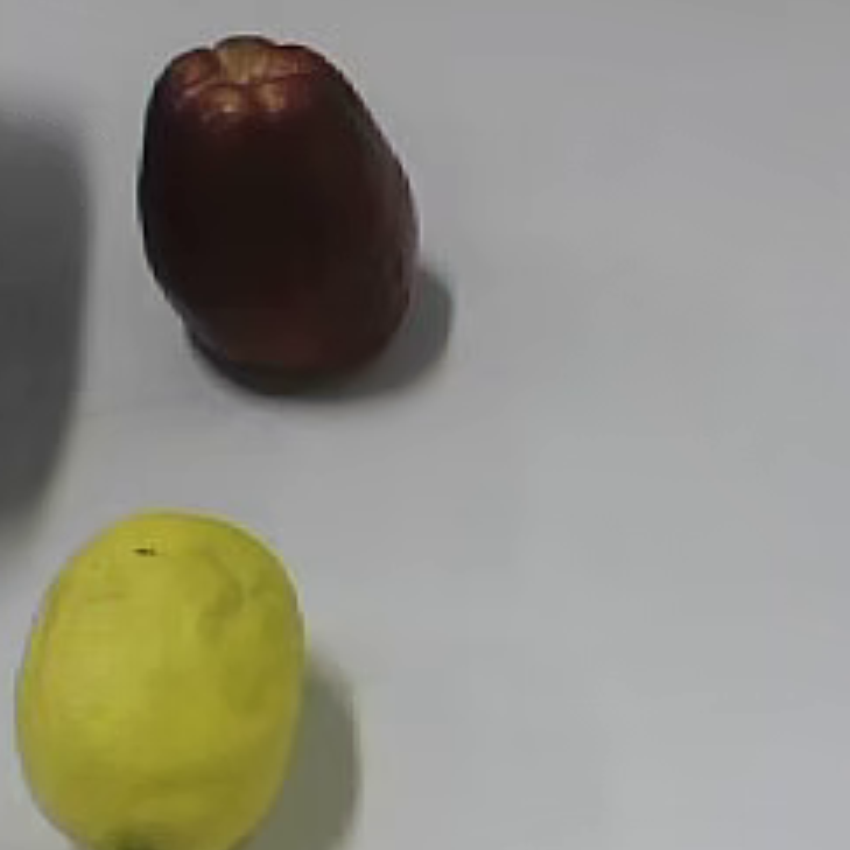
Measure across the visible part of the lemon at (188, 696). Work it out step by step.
True size: about 5.2 cm
Endpoints: (15, 696), (302, 696)
Size in the image = 302 - 15 = 287 px
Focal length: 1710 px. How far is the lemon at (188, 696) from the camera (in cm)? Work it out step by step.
Distance from the camera = focal length * true size / size in the image = 1710 * 5.2 / 287 = 31.0 cm
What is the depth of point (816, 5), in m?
0.515
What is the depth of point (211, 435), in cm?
41.4
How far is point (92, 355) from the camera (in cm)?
43.0
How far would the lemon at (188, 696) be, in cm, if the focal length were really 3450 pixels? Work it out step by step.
Distance from the camera = focal length * true size / size in the image = 3450 * 5.2 / 287 = 62.5 cm
